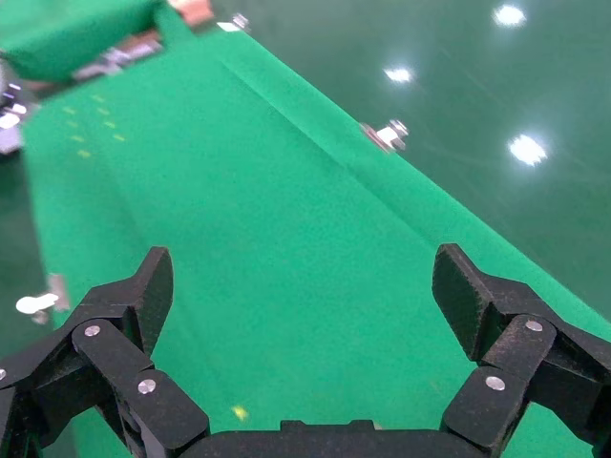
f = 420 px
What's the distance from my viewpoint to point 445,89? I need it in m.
0.717
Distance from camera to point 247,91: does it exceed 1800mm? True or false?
False.
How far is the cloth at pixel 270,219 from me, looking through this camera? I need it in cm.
62.2
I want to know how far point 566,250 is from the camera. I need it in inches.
20.1
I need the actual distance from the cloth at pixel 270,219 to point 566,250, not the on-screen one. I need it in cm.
38.0
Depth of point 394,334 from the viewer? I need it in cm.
48.2
